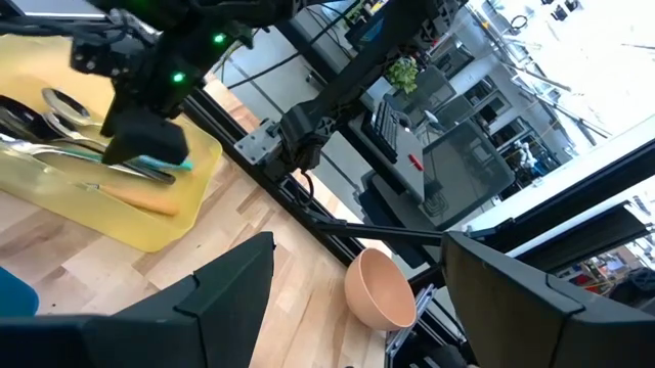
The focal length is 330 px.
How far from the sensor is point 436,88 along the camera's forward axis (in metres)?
3.794

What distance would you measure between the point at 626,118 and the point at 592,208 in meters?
4.350

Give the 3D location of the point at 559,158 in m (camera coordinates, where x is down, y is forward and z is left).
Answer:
(-0.341, 3.981, -2.775)

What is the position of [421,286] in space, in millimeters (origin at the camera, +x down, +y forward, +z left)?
(194, 644, -177)

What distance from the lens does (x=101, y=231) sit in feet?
1.183

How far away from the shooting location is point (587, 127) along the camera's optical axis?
3.863 m

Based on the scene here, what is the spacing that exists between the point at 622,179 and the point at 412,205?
1.463 meters

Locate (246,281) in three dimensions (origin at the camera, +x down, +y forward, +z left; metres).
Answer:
(0.023, 0.080, 0.020)

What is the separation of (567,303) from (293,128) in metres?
0.522

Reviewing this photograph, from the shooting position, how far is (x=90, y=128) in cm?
42.6

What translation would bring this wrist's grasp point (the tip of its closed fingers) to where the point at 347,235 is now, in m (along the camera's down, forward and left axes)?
(0.072, 0.513, -0.022)

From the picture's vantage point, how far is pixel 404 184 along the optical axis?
106.6cm

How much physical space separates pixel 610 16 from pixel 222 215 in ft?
15.674

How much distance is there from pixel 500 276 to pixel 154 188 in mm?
462

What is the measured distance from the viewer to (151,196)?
43.3 centimetres

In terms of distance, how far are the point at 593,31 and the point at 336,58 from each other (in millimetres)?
4145

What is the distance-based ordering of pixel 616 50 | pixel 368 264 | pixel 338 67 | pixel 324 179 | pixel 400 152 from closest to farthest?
pixel 368 264 → pixel 338 67 → pixel 400 152 → pixel 324 179 → pixel 616 50

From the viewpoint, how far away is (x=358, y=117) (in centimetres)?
107.9

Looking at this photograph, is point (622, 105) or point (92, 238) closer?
point (92, 238)

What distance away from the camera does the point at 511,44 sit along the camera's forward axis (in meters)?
4.042

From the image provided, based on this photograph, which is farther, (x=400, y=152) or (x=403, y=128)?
(x=403, y=128)

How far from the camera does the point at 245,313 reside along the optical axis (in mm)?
80

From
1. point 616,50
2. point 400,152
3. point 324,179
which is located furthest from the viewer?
point 616,50

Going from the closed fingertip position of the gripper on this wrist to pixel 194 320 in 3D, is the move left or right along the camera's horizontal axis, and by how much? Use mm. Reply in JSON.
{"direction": "left", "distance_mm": 34}

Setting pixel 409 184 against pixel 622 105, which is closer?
pixel 409 184

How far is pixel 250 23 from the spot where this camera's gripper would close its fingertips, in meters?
0.284

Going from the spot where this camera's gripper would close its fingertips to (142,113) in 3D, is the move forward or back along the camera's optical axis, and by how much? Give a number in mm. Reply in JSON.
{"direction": "forward", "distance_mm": 208}
